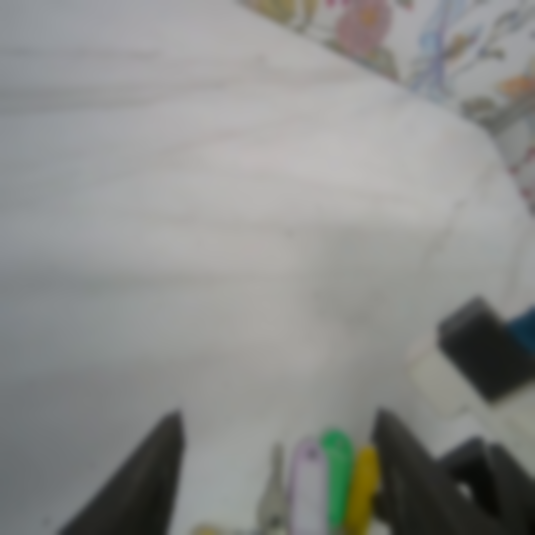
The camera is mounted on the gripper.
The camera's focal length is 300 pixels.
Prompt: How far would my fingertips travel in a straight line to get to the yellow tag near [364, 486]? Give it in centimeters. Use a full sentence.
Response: Right now, the yellow tag near [364, 486] is 14.2 centimeters from the gripper tips.

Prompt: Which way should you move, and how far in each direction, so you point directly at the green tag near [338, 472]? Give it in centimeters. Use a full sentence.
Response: To aim the arm at the green tag near [338, 472], jog it 3.8 centimeters right and 11.0 centimeters down.

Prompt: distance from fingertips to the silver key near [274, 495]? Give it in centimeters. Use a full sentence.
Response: The silver key near [274, 495] is located 10.6 centimeters from the end effector's fingertips.

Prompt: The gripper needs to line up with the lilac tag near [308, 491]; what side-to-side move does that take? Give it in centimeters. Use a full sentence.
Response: The left-right offset of the lilac tag near [308, 491] with respect to the end effector is 1.8 centimeters right.

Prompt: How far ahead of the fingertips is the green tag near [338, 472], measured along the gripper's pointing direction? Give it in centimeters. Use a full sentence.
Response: In the pointing direction, the distance still to close between the jaws and the green tag near [338, 472] is 5.2 centimeters.

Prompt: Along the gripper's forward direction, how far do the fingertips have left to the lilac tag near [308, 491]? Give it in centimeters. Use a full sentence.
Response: The gripper's remaining advance to be level with the lilac tag near [308, 491] is 3.8 centimeters.

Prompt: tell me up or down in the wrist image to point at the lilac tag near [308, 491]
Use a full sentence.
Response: In this camera frame, the fingers aim at the lilac tag near [308, 491] once they move down.

